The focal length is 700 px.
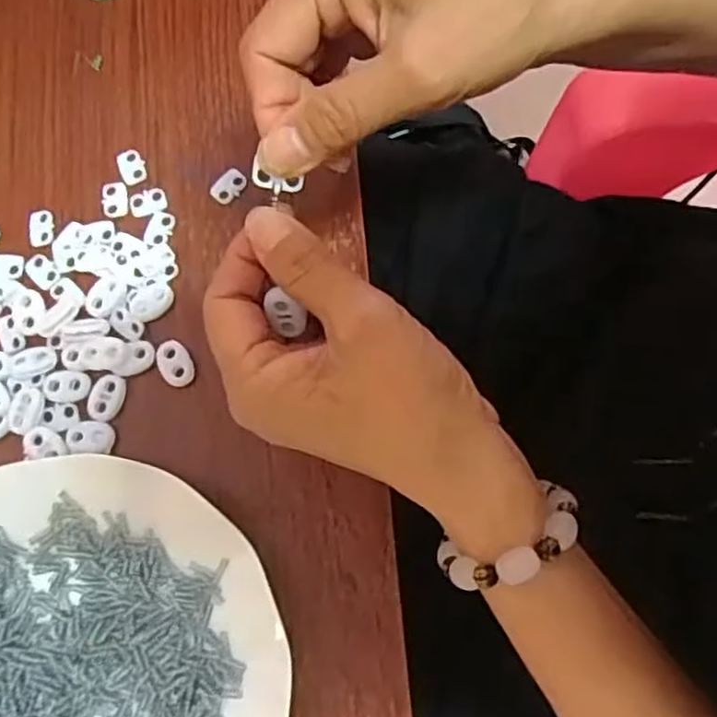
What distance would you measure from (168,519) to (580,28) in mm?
256

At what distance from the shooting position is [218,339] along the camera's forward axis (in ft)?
0.816

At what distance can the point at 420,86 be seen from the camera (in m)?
0.223

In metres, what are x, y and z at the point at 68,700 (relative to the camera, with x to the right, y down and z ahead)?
(-0.124, 0.146, 0.302)

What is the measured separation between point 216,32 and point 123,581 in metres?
0.288

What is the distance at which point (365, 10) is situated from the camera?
0.749ft

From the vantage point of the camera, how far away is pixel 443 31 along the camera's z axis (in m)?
0.220

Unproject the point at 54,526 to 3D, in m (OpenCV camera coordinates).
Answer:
(-0.136, 0.075, 0.314)

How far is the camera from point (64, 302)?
34.3 cm

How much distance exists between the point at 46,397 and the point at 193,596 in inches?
4.64

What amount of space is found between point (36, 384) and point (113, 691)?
0.142 metres

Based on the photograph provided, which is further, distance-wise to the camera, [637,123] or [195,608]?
[637,123]

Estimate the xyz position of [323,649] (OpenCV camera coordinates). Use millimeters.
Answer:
(-16, 127, 312)

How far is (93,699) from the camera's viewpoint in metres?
0.303

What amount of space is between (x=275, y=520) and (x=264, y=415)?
0.105 meters

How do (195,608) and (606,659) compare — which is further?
(195,608)

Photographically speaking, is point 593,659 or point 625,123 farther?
point 625,123

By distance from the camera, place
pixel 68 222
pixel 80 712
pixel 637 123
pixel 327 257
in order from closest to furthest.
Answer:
1. pixel 327 257
2. pixel 80 712
3. pixel 68 222
4. pixel 637 123

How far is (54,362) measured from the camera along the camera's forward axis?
0.337 meters

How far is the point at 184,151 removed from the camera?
0.362m

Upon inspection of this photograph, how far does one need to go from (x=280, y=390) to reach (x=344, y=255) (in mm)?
137

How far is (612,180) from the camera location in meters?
0.450

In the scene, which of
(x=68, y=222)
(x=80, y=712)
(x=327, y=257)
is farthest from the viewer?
(x=68, y=222)
